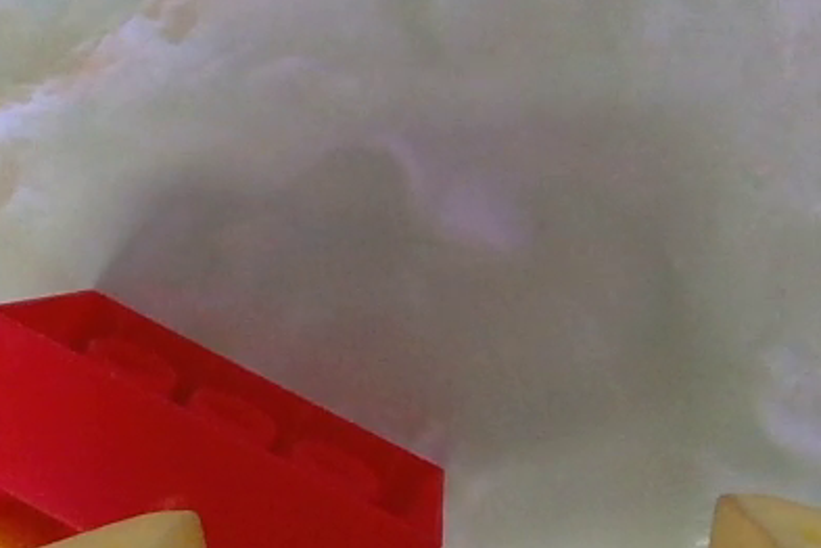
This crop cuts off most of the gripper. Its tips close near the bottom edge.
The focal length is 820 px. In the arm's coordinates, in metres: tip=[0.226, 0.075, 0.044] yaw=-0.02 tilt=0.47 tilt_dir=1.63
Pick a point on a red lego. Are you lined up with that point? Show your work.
Red lego: pixel (186, 463)
Spot straight below the gripper: (465, 467)
Error right in the image ≈ -0.033 m
Error up in the image ≈ 0.008 m
Image right, in the arm's axes = (cos(yaw), sin(yaw)) = (cos(-0.02), sin(-0.02)) = (1.000, -0.020)
Image up, in the arm's axes = (-sin(yaw), cos(yaw)) = (0.020, 1.000)
Move = error right * image right + error up * image up = -0.033 * (1.000, -0.020) + 0.008 * (0.020, 1.000) = (-0.033, 0.009) m
Goal = tip + move = (0.226, 0.075) + (-0.033, 0.009) = (0.193, 0.084) m
Distance to move = sqrt((-0.033)^2 + 0.009^2) = 0.034 m
Lined up (within 0.02 m)? 0.034 >= 0.02, so no
